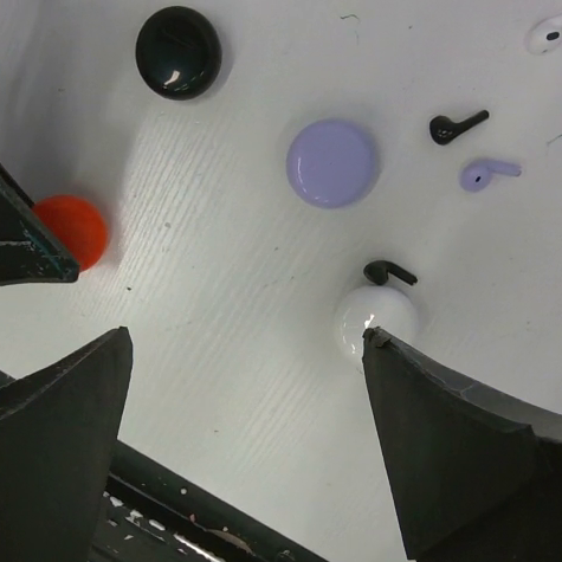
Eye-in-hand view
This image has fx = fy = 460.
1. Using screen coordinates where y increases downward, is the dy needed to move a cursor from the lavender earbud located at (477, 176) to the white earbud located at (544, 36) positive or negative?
negative
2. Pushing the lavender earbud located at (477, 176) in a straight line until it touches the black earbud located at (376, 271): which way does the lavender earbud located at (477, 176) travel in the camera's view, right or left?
left
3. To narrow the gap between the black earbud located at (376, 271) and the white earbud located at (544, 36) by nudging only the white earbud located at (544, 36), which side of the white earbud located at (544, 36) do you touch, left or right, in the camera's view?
right
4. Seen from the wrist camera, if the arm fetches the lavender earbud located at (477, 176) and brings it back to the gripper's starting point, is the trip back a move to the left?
yes
